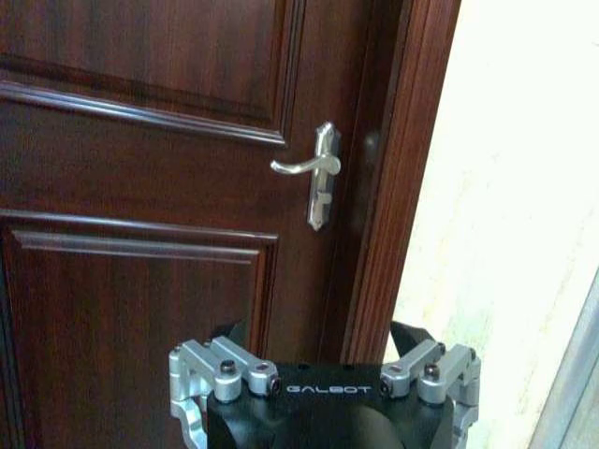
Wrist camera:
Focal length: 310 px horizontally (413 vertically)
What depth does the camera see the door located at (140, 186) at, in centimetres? 51.0 cm
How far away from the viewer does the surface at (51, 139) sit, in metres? 0.462 m
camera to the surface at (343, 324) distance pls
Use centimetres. 57.5 cm
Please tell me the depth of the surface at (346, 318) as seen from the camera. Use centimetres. 56.4 cm
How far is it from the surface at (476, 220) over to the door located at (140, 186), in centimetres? 59.8 cm
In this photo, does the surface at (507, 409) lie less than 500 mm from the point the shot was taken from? no
